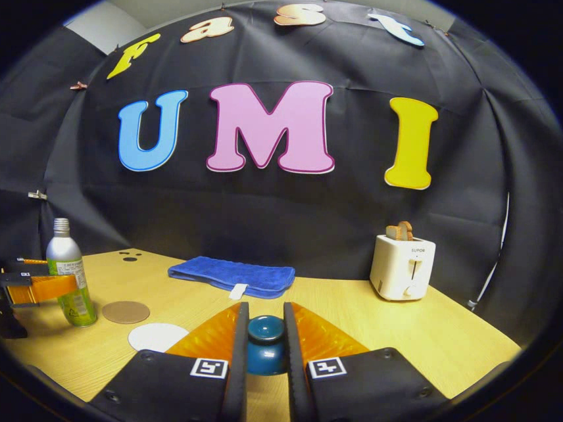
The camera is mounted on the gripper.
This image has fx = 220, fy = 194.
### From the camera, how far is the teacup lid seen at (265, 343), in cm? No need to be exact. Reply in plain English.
Maybe 9 cm.

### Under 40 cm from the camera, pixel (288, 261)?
no

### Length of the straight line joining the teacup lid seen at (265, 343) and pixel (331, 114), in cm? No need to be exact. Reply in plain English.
approx 64 cm

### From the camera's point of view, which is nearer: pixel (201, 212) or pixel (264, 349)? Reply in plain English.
Closer: pixel (264, 349)

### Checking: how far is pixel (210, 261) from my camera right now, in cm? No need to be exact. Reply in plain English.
Roughly 71 cm from the viewpoint.

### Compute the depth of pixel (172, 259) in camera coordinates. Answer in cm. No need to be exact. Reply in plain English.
Around 72 cm.

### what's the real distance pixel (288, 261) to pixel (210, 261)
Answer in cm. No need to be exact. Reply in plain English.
Roughly 28 cm in a straight line.

